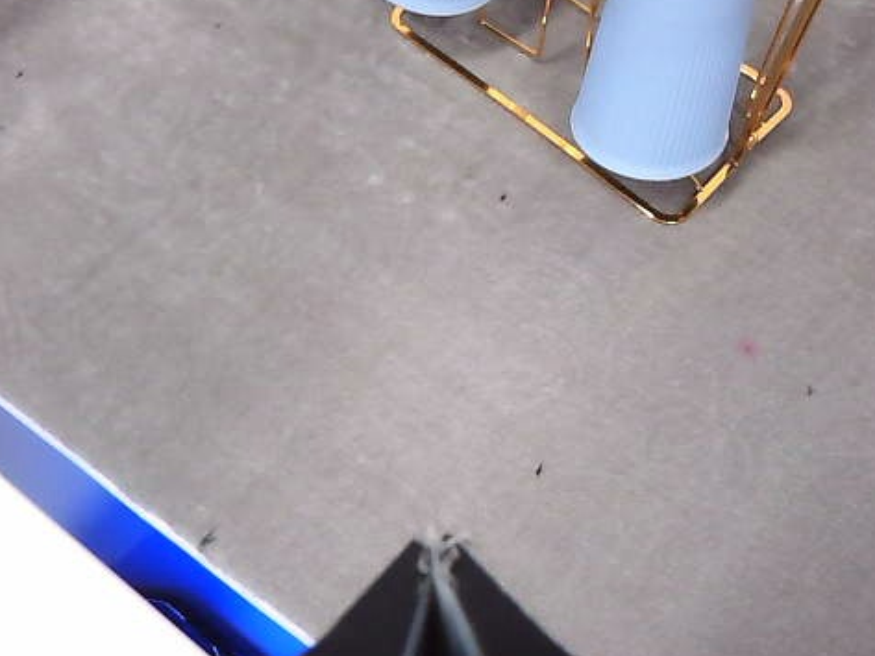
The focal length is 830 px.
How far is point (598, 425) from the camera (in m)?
0.423
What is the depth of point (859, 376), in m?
0.437
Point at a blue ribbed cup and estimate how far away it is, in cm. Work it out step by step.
Location: (652, 115)
Edge pixels: (594, 48), (738, 76)
Apparent span = √((738 - 594)² + (76 - 48)²) = 147 px
Physical span ≈ 6.9 cm
Distance from the camera = focal length · physical span / apparent span = 830 · 6.9 / 147 = 39.0 cm
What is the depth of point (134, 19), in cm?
52.1
